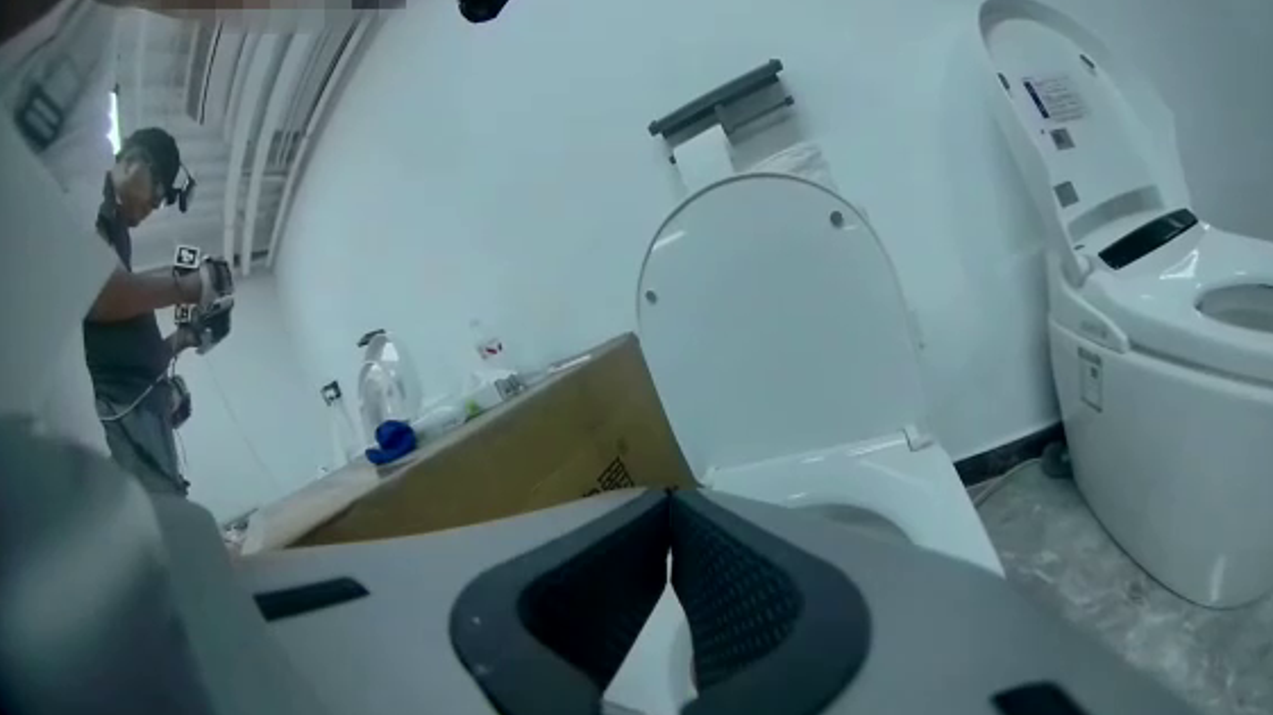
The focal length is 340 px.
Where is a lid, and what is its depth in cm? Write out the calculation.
Location: (777, 337)
Opposite edges: (643, 341), (898, 288)
Apparent size = sqrt((898 - 643)**2 + (341 - 288)**2) = 260 px
Actual size ~ 35.5 cm
Depth = focal length * actual size / apparent size = 340 * 35.5 / 260 = 46.4 cm
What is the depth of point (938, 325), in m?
0.636
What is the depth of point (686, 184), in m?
0.668
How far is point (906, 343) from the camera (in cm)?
37.2
